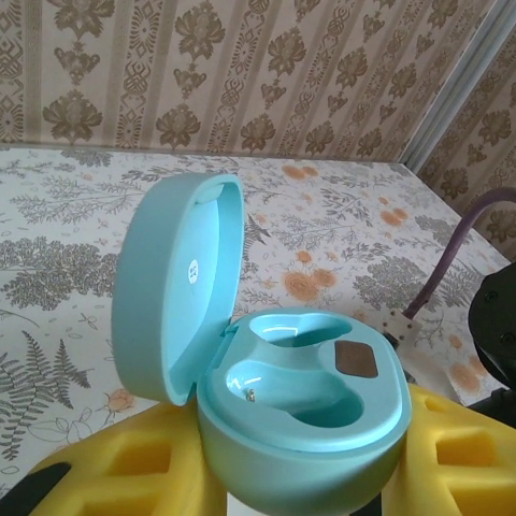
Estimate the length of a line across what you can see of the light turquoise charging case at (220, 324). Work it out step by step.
True size ≈ 5.7 cm
Endpoints: (129, 226), (377, 494)
Size in the image = √((377 - 129)² + (494 - 226)²) = 365 px
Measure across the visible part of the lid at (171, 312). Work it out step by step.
True size ≈ 3.6 cm
Endpoints: (157, 398), (194, 175)
Size in the image = √((194 - 157)² + (398 - 175)²) = 226 px
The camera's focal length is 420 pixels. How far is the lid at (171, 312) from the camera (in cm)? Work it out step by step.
Depth = focal length × true size / size in the image = 420 × 3.6 / 226 = 6.7 cm
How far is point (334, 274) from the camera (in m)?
0.539
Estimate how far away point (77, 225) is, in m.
0.430
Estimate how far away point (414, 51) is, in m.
0.756
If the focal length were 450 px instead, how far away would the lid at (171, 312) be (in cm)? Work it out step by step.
Depth = focal length × true size / size in the image = 450 × 3.6 / 226 = 7.2 cm
